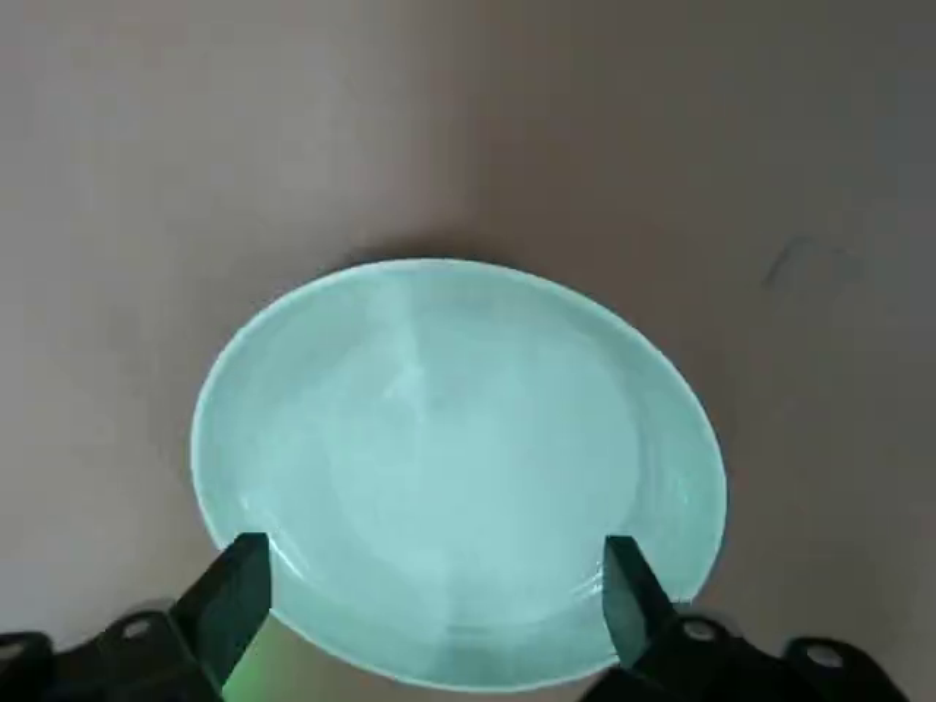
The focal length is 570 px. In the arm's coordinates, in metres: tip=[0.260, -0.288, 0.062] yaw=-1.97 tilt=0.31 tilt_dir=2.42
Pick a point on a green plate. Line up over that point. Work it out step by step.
Green plate: pixel (457, 468)
Going straight down, the gripper lands at: (469, 422)
Gap right in the picture ~ -0.005 m
Gap up in the picture ~ -0.022 m
Picture right, in the arm's axes = (cos(yaw), sin(yaw)) = (cos(-1.97), sin(-1.97)) = (-0.389, -0.921)
Picture up, in the arm's axes = (-sin(yaw), cos(yaw)) = (0.921, -0.389)
Move = gap right * picture right + gap up * picture up = -0.005 * (-0.389, -0.921) + (-0.022) * (0.921, -0.389) = (-0.018, 0.013) m
Goal = tip + move = (0.260, -0.288) + (-0.018, 0.013) = (0.242, -0.275) m
Distance to move = sqrt((-0.018)**2 + 0.013**2) = 0.022 m
Lined up to begin with (within 0.02 m)? 0.022 >= 0.02, so no
